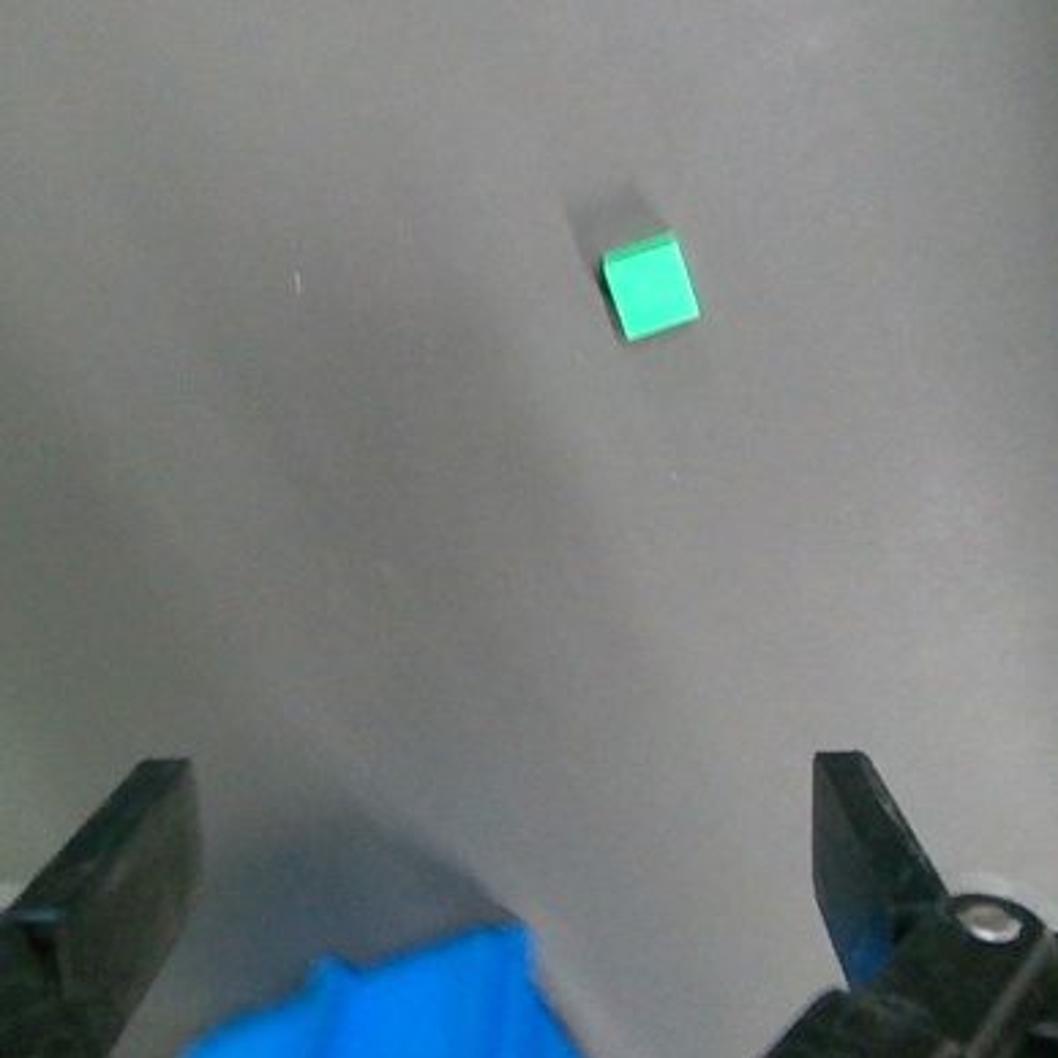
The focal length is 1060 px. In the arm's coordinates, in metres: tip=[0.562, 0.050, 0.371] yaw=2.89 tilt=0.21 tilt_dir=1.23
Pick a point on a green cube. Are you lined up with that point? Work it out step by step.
Green cube: at (650, 284)
Going straight down, the gripper lands at: (567, 327)
Error right in the image ≈ 0.040 m
Error up in the image ≈ 0.024 m
Image right, in the arm's axes = (cos(yaw), sin(yaw)) = (cos(2.89), sin(2.89)) = (-0.969, 0.249)
Image up, in the arm's axes = (-sin(yaw), cos(yaw)) = (-0.249, -0.969)
Move = error right × image right + error up × image up = 0.040 × (-0.969, 0.249) + 0.024 × (-0.249, -0.969) = (-0.045, -0.013) m
Target = tip + move = (0.562, 0.050) + (-0.045, -0.013) = (0.517, 0.037) m
Distance to move = √((-0.045)² + (-0.013)²) = 0.047 m
Lined up (within 0.02 m)? 0.047 ≥ 0.02, so no
